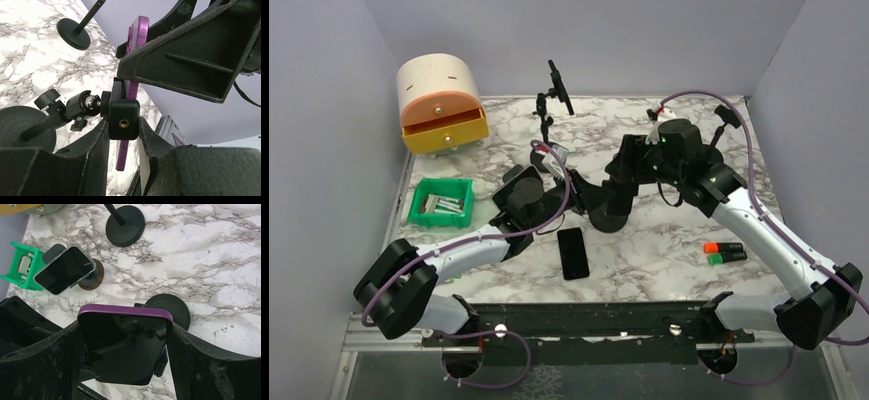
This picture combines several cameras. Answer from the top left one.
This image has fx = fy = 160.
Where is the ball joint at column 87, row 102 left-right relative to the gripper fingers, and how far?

Left: 3.7 centimeters

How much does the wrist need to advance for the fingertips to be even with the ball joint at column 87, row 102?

2.0 centimeters

